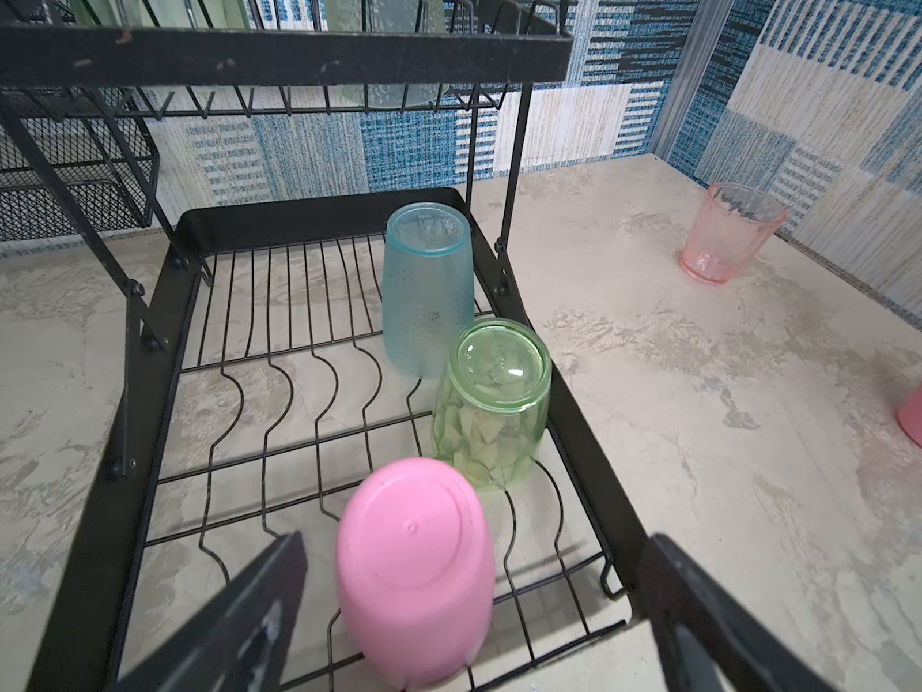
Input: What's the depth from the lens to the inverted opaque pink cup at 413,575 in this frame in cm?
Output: 14.2 centimetres
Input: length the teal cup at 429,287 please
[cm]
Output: 13.1 centimetres
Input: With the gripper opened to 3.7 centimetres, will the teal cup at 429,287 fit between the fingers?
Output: Nope
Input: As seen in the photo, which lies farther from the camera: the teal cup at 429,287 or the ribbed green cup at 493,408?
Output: The teal cup
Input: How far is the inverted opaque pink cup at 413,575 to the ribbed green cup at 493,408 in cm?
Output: 9.1 centimetres
